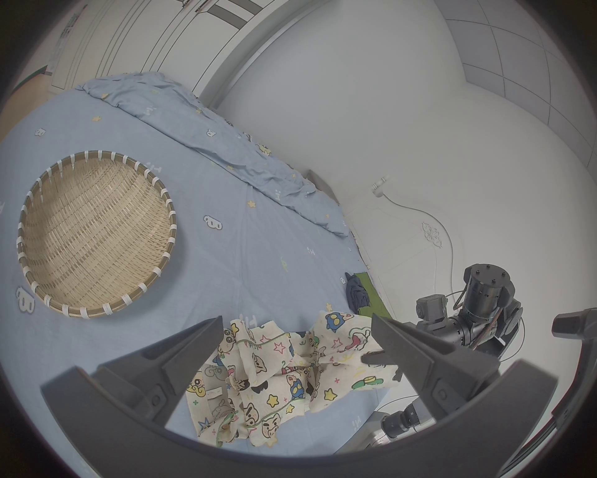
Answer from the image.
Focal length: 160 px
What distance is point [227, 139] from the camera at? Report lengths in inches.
About 22.7 in.
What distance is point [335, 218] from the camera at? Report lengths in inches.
About 40.3 in.
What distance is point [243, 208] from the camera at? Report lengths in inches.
About 19.8 in.
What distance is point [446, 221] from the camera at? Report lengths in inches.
About 35.4 in.
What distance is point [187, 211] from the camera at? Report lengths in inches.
About 13.2 in.
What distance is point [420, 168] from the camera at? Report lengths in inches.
About 44.7 in.
